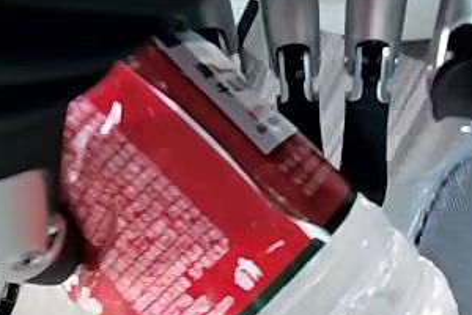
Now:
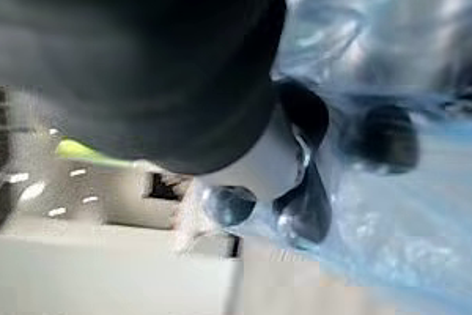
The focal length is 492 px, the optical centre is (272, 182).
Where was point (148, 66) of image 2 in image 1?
on the gripper
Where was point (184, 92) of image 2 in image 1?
on the gripper
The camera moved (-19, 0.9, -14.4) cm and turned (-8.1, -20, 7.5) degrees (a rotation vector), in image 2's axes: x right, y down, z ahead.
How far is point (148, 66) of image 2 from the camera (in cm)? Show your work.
Match in image 1: it moves with the camera, so can't triangulate
Depth by eye ≈ 7.7 cm
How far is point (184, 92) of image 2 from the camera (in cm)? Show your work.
Match in image 1: it moves with the camera, so can't triangulate
Depth by eye ≈ 8.4 cm
